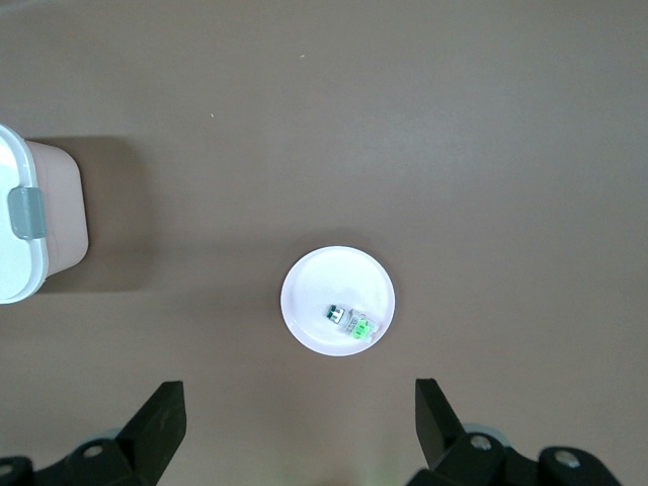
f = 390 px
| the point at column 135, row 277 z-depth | 66.3 centimetres |
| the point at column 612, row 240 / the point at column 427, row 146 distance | 33.2 centimetres |
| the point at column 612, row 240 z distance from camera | 61.9 centimetres |
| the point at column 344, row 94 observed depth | 60.1 centimetres |
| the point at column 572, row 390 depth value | 66.2 centimetres |
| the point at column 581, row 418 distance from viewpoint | 67.0 centimetres |
